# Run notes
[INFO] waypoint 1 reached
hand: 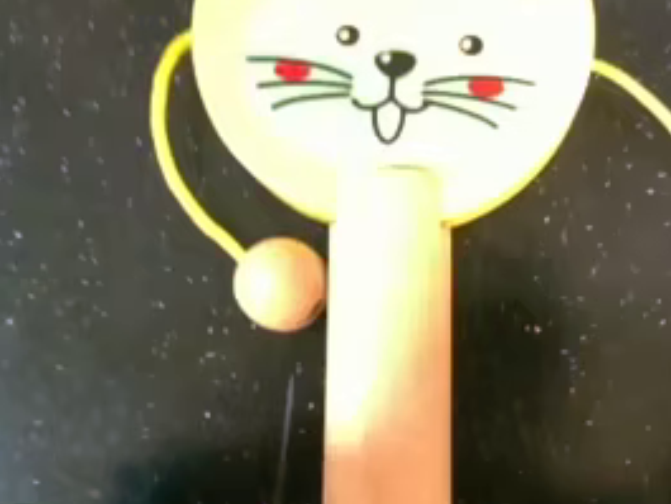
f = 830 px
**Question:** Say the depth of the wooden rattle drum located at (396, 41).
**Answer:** The camera is separated from the wooden rattle drum located at (396, 41) by 10.2 centimeters.

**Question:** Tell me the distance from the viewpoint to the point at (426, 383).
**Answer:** The point at (426, 383) is at a depth of 9.6 centimeters.

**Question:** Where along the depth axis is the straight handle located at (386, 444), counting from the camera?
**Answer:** The z-distance from the camera to the straight handle located at (386, 444) is 9.4 centimeters.

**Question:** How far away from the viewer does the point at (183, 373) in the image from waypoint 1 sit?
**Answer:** The scene depth at the point at (183, 373) in the image from waypoint 1 is 11.4 centimeters.

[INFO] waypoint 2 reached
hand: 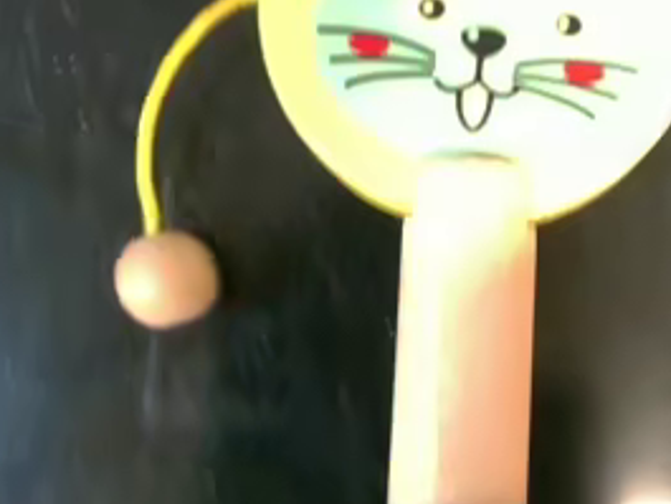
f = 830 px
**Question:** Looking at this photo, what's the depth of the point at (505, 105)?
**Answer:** The range from the camera to the point at (505, 105) is 8.6 centimeters.

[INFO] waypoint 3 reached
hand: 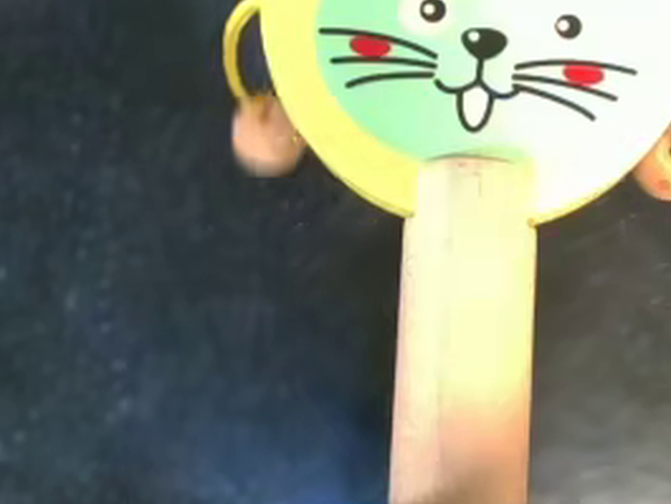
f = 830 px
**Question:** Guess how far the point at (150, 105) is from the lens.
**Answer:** The distance between the camera and the point at (150, 105) comes out to 24.0 centimeters.

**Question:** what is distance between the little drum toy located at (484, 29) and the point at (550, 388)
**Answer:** Taking depth into account, the little drum toy located at (484, 29) and the point at (550, 388) are 15.1 centimeters apart.

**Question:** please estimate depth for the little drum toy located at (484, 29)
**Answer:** The range from the camera to the little drum toy located at (484, 29) is 8.8 centimeters.

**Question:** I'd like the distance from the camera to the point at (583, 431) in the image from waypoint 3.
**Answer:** The camera sees the point at (583, 431) in the image from waypoint 3 at a depth of 21.7 centimeters.

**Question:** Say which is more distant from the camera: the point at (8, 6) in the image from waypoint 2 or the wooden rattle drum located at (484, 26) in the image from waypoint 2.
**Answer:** Of the point at (8, 6) in the image from waypoint 2 and the wooden rattle drum located at (484, 26) in the image from waypoint 2, the more remote from the camera is the point at (8, 6) in the image from waypoint 2.

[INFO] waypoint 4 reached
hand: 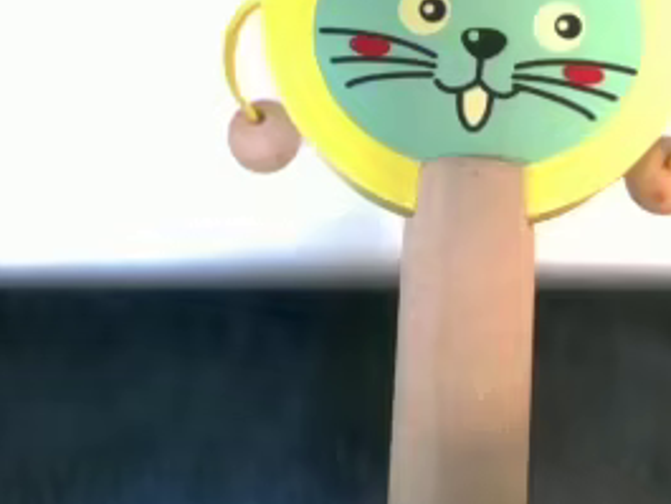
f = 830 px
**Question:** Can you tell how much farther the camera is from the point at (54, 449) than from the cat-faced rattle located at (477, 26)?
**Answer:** Behind the cat-faced rattle located at (477, 26), at a greater camera distance, sits the point at (54, 449), by 15.0 centimeters.

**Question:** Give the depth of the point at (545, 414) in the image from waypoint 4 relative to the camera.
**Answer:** The photo places the point at (545, 414) in the image from waypoint 4 at a depth of 23.5 centimeters.

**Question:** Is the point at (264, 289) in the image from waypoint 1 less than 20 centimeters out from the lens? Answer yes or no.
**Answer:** yes

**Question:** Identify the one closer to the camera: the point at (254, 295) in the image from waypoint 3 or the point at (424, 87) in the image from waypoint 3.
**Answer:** Comparing the point at (254, 295) in the image from waypoint 3 and the point at (424, 87) in the image from waypoint 3, the smaller distance from the camera belongs to the point at (424, 87) in the image from waypoint 3.

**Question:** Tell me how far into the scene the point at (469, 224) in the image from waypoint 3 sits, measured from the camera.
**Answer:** The point at (469, 224) in the image from waypoint 3 lies at roughly 8.7 centimeters from the camera.

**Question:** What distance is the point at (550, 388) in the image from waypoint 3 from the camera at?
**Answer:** The estimated depth of the point at (550, 388) in the image from waypoint 3 from the camera is 22.0 centimeters.

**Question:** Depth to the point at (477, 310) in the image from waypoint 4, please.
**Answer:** The point at (477, 310) in the image from waypoint 4 sits 8.6 centimeters from the camera.

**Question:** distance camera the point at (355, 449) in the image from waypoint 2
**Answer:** The point at (355, 449) in the image from waypoint 2 has a depth from the camera of 11.0 centimeters.

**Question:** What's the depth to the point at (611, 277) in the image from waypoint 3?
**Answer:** From where the picture was taken, the point at (611, 277) in the image from waypoint 3 is about 22.1 centimeters away.

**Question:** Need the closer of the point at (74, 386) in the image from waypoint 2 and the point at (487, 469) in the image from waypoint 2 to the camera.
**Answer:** The nearer to the camera, of the point at (74, 386) in the image from waypoint 2 and the point at (487, 469) in the image from waypoint 2, is the point at (487, 469) in the image from waypoint 2.

